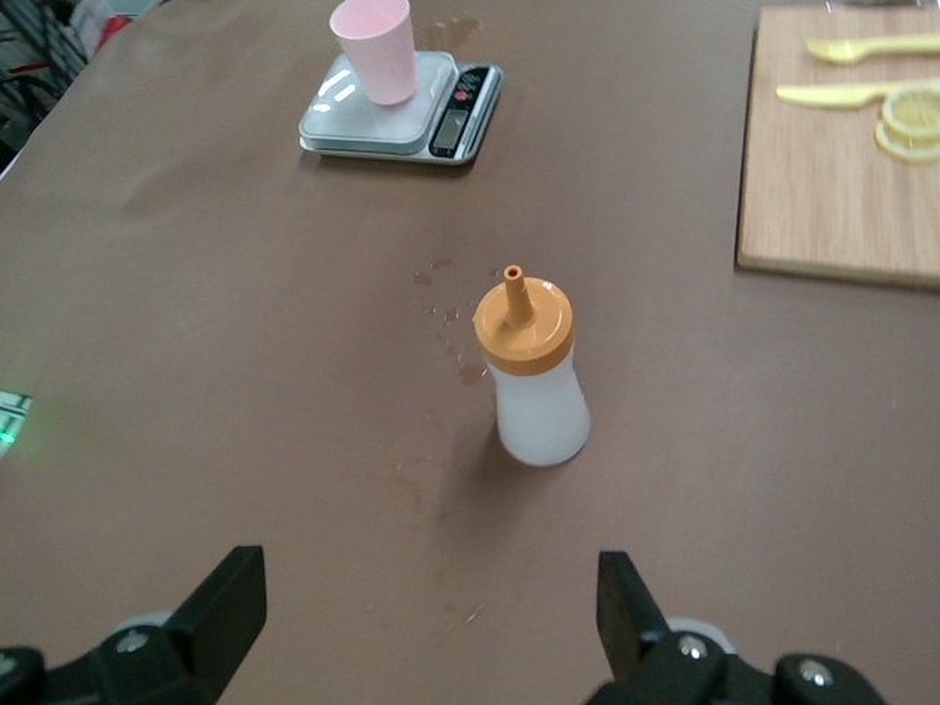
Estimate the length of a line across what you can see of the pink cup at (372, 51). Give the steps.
Actual span ≈ 6.5 cm
Edges: (346, 55), (413, 47)
Span in pixels = √((413 - 346)² + (55 - 47)²) = 67 px
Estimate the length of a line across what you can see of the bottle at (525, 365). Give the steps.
Actual span ≈ 4.6 cm
Edges: (491, 371), (572, 358)
Span in pixels = √((572 - 491)² + (371 - 358)²) = 82 px
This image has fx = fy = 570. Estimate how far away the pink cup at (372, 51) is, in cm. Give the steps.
Distance = focal length × actual span / span in pixels = 570 × 6.5 / 67 = 55.3 cm
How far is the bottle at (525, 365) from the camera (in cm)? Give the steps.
Distance = focal length × actual span / span in pixels = 570 × 4.6 / 82 = 32.0 cm
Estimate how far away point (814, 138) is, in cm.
50.7
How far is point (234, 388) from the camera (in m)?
0.511
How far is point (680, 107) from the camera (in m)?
0.575
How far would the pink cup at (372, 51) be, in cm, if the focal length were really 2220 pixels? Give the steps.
Distance = focal length × actual span / span in pixels = 2220 × 6.5 / 67 = 215.4 cm
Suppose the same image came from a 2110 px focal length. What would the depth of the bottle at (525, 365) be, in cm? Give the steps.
Distance = focal length × actual span / span in pixels = 2110 × 4.6 / 82 = 118.4 cm
